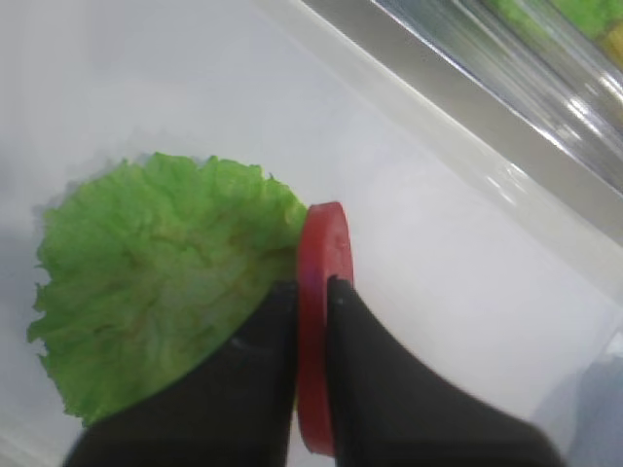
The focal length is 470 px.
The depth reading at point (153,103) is 20.4 cm.
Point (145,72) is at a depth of 20.4 cm.
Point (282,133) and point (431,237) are 8.4 cm apart.
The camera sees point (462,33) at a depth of 20.3 cm.
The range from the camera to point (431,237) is 22.3 cm.
